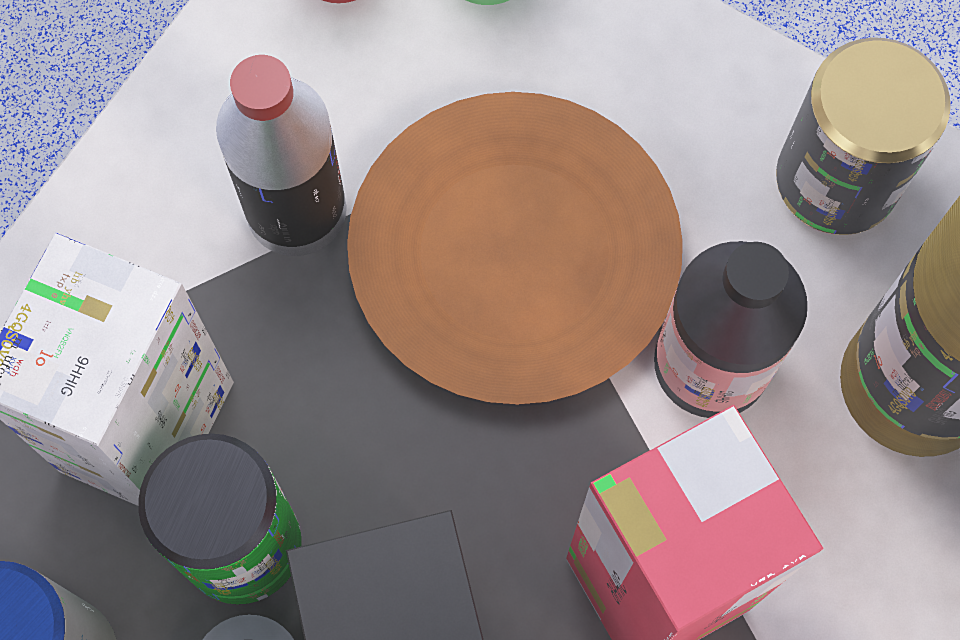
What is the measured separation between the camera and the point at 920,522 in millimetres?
854

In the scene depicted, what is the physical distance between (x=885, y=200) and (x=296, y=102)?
33.4 centimetres

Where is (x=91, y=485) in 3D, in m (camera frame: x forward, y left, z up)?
(0.856, 0.216, -0.092)

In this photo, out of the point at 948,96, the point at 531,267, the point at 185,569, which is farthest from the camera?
the point at 531,267

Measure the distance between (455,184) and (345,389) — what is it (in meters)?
0.14

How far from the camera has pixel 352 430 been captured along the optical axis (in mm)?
869

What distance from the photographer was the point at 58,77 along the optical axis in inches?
76.94

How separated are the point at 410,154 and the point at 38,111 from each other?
1.16 metres

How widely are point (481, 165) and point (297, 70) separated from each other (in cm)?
13.1

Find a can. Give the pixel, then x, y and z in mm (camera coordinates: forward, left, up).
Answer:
(861, 135), at (808, -200, 97)

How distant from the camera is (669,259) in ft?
2.91

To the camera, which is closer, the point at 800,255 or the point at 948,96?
the point at 948,96

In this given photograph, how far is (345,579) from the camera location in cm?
74.8

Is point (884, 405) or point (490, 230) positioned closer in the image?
point (884, 405)

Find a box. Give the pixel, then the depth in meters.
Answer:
(688, 535), 0.657 meters

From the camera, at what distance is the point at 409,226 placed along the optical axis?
35.48 inches

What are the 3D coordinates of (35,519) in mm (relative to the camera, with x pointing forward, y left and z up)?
(852, 246, -111)

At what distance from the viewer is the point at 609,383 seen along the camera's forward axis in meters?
0.88

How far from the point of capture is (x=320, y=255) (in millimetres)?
903
